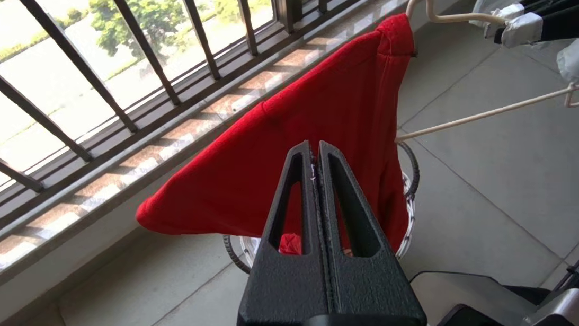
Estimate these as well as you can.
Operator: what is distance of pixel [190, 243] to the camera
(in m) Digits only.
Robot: 1.077
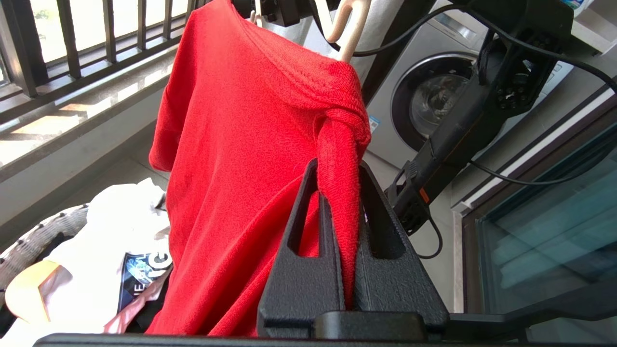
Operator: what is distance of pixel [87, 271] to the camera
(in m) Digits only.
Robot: 0.598
